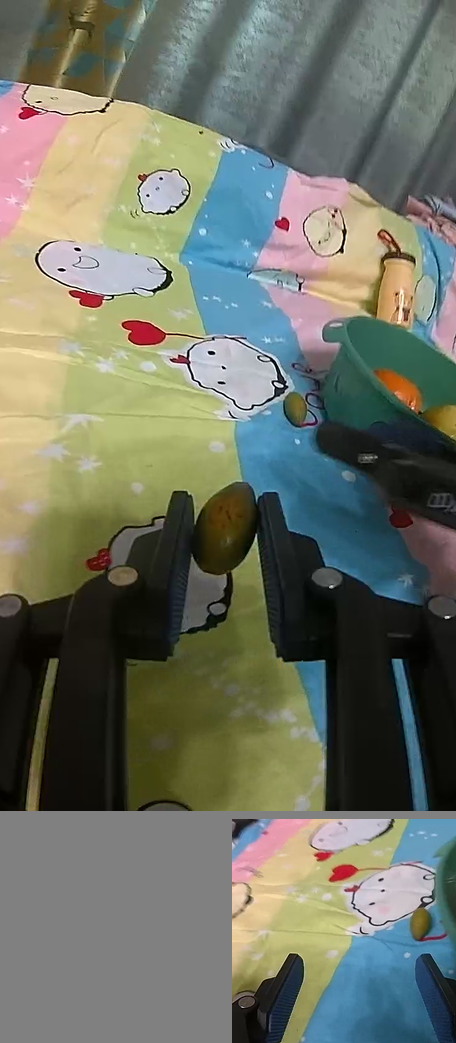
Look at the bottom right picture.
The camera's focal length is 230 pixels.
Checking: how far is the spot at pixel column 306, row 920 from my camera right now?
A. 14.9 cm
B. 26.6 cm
B. 26.6 cm
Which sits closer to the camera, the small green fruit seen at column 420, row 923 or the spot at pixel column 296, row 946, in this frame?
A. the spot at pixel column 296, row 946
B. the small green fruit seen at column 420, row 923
B. the small green fruit seen at column 420, row 923
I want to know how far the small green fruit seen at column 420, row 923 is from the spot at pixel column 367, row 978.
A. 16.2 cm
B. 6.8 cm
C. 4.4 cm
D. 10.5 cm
B. 6.8 cm
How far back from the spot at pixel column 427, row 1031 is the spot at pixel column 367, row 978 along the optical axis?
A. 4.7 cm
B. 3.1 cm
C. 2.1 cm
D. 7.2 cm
A. 4.7 cm
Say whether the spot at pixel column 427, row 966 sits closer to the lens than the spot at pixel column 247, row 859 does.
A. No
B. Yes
B. Yes
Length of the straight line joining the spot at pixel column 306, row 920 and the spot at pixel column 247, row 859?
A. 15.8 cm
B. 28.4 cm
B. 28.4 cm
